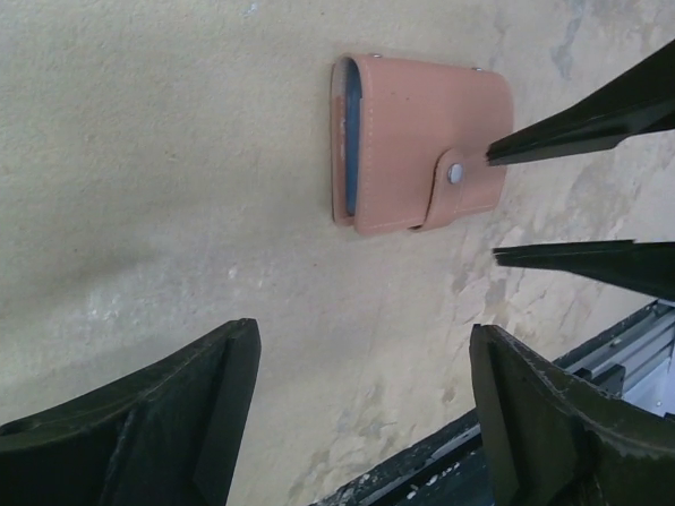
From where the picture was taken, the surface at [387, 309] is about 11 in away.
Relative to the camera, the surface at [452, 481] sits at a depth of 14 in.
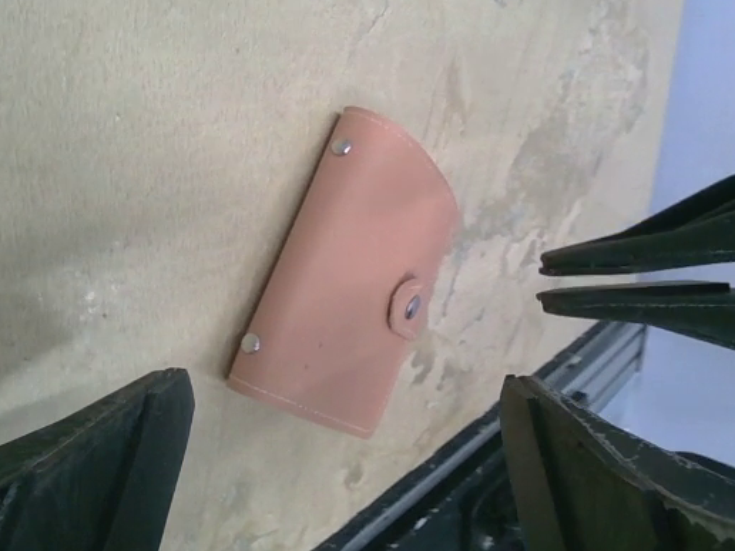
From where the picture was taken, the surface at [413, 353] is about 12 in away.
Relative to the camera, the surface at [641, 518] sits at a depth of 3 in.
